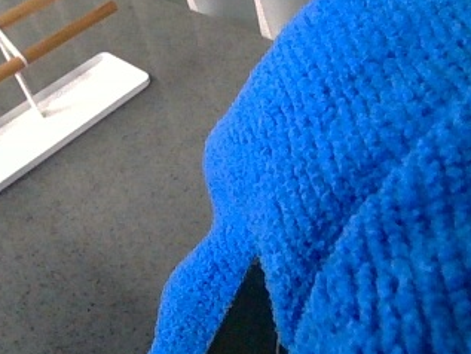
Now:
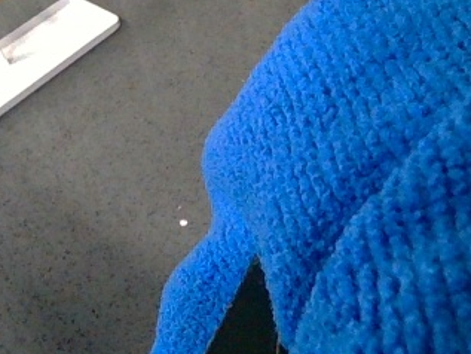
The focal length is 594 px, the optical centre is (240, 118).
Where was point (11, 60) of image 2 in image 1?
[45, 114]
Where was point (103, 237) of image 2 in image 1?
[126, 290]
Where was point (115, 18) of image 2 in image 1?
[145, 75]
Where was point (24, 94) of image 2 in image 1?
[56, 147]
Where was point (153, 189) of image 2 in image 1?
[177, 244]
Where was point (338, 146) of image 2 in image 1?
moved
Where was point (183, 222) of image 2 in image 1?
hidden
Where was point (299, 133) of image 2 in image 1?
moved
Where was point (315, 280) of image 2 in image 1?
on the gripper
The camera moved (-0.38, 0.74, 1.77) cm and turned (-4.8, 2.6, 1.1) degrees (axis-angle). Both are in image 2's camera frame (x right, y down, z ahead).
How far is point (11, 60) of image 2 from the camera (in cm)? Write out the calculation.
Same point in image 1: (45, 114)
Lens distortion: small
Without the rotation = (45, 114) rotated by (4.8, -2.6, -1.1) degrees = (13, 68)
Disparity in y = 68 - 60 = 8 px, too small to triangulate
Estimated depth ~ 68.9 cm
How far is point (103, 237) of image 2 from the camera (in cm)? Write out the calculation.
Same point in image 1: (126, 290)
Lens distortion: small
Without the rotation = (126, 290) rotated by (4.8, -2.6, -1.1) degrees = (103, 241)
Disparity in y = 241 - 237 = 4 px, too small to triangulate
Estimated depth ~ 49.1 cm
